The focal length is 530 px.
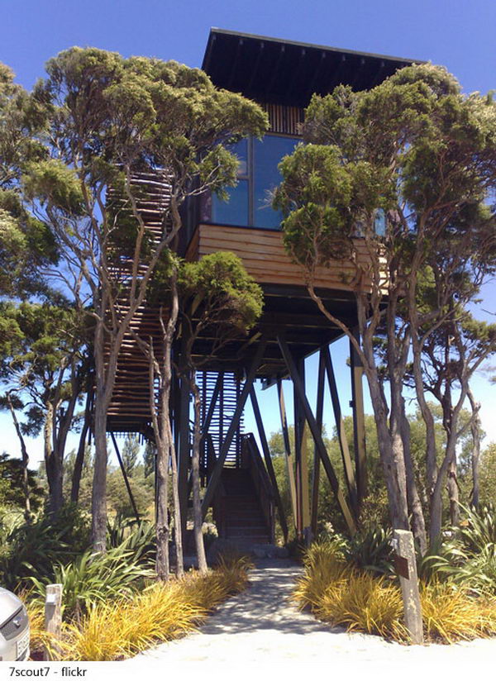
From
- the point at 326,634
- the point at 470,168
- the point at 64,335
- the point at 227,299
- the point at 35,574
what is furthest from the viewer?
the point at 64,335

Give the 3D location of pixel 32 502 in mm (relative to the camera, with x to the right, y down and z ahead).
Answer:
(-7199, 5403, 17875)

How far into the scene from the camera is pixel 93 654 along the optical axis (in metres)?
5.70

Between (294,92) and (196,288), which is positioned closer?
(196,288)

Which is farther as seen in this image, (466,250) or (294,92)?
(294,92)

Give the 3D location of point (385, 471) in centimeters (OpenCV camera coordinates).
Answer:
(236, 225, 918)

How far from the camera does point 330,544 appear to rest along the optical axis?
1093 centimetres

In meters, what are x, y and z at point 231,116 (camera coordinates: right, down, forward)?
(-0.33, -4.42, 10.54)

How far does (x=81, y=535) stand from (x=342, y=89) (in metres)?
10.1

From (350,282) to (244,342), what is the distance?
5.50 m

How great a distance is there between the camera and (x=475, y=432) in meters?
17.9

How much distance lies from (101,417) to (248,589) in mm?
4325

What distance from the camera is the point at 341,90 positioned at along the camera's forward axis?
1057 cm

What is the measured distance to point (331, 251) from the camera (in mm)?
10586

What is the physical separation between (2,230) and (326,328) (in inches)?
395

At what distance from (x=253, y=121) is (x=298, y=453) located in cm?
1125

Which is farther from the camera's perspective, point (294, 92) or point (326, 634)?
point (294, 92)

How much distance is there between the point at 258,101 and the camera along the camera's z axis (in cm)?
1453

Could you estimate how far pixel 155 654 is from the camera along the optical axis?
6.05 m

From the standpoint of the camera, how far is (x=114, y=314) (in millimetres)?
10016

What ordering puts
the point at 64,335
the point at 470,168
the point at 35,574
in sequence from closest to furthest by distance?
1. the point at 35,574
2. the point at 470,168
3. the point at 64,335

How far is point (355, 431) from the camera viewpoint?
563 inches

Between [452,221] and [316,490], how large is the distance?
9.57 metres
